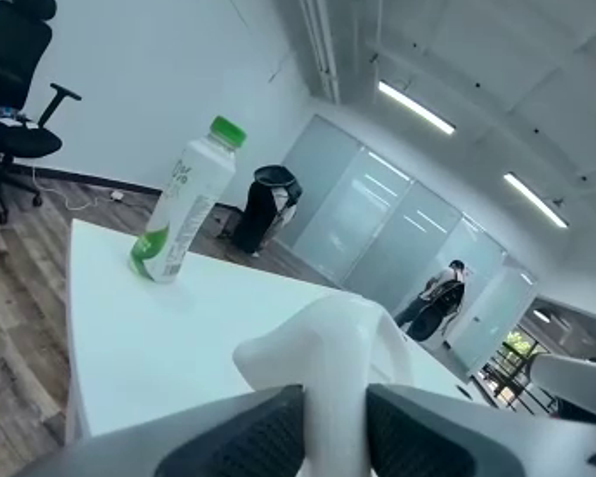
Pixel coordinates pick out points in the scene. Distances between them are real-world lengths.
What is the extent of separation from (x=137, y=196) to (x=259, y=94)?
202.0cm

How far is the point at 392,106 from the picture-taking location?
14.166 ft

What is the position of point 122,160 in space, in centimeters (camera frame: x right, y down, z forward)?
(-169.5, -76.6, 230.3)

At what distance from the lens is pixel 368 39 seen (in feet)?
11.08

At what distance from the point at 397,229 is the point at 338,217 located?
1.06 meters

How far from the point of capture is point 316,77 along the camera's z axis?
417.7 cm

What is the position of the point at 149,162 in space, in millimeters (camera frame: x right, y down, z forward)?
(-1574, -820, 2620)

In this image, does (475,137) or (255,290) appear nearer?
(255,290)

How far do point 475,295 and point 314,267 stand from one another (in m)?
3.04

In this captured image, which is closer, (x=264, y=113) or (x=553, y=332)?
(x=264, y=113)

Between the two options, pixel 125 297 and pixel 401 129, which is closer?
pixel 125 297

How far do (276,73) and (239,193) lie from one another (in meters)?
2.08

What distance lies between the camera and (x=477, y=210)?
400.0cm

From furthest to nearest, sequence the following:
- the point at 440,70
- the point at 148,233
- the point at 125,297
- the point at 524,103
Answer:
the point at 440,70 > the point at 524,103 > the point at 148,233 > the point at 125,297

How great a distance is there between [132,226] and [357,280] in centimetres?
356.9

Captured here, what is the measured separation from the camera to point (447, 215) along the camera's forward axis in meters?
4.13

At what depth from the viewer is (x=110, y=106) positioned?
185.9 centimetres

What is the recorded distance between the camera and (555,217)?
2.70 m

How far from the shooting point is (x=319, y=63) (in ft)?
11.29

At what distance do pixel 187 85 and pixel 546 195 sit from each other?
5451 millimetres

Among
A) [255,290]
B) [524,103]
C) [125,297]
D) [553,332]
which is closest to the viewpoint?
[125,297]

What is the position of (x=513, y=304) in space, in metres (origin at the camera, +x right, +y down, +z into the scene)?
(4.047, 1.189, 3.855)

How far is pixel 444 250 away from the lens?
414.9 centimetres
